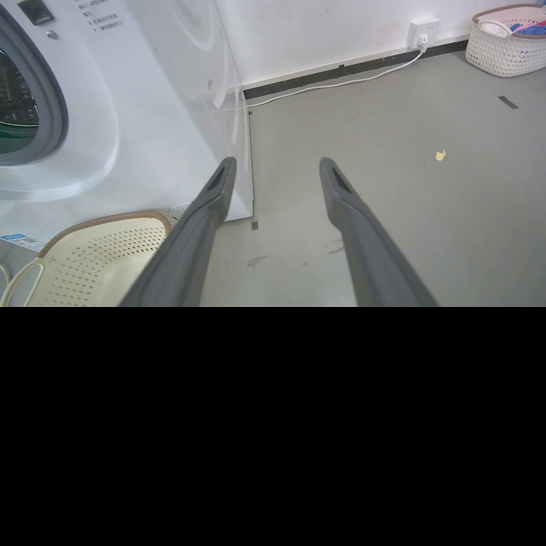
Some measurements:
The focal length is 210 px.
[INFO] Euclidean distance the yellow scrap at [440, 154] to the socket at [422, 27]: 49 centimetres.
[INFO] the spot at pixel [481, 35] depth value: 66 centimetres.
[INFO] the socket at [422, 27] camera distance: 71 centimetres.
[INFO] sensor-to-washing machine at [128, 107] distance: 25 centimetres.
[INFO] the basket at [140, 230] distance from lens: 44 centimetres.
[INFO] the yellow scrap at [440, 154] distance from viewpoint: 54 centimetres.
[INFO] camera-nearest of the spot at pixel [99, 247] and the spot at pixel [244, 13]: The spot at pixel [99, 247].
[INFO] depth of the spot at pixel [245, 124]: 67 centimetres.
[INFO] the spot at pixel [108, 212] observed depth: 41 centimetres.
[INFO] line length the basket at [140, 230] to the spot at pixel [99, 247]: 12 centimetres.
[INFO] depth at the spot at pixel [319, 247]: 45 centimetres.
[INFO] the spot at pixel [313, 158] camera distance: 61 centimetres.
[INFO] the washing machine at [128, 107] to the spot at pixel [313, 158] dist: 47 centimetres.
